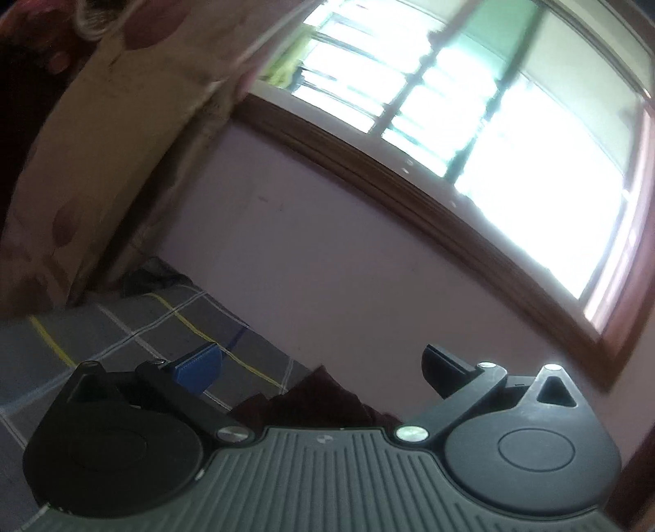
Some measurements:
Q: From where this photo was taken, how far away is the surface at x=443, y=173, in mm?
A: 635
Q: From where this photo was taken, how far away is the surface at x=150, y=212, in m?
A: 0.477
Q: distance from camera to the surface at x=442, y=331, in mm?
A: 538
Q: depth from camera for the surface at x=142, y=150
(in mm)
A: 357
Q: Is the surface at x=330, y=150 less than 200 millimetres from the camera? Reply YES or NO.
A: NO
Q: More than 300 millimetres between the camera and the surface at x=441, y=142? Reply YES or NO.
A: YES
